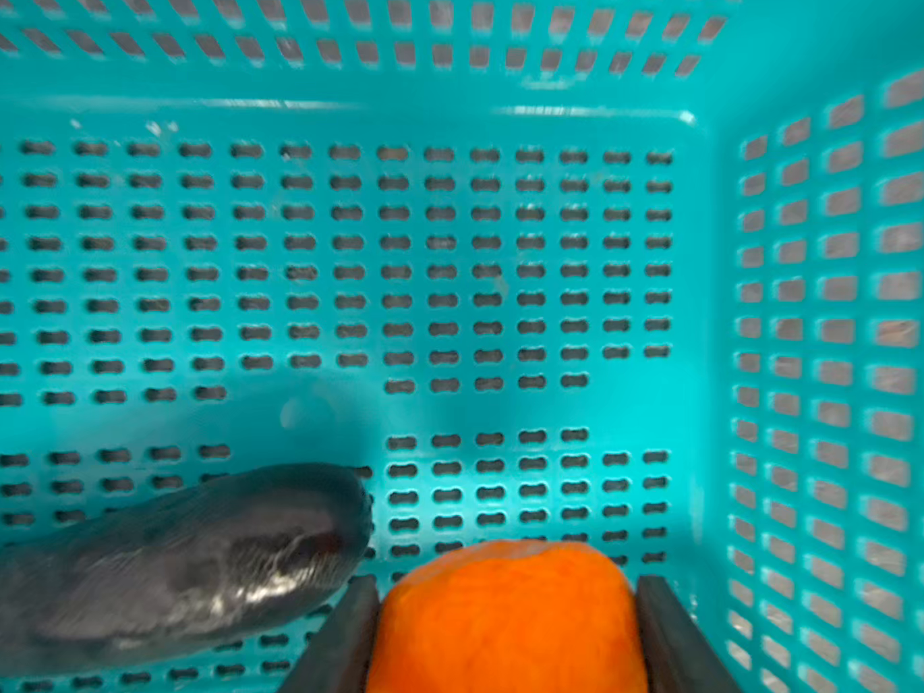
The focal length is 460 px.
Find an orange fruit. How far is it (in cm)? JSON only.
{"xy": [507, 654], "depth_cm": 7.5}
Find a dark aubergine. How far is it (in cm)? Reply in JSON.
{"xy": [121, 582], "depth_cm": 12.0}
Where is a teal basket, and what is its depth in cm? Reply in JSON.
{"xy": [893, 303], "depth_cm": 10.9}
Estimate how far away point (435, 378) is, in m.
0.157
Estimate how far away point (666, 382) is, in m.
0.163
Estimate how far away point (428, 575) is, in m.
0.087
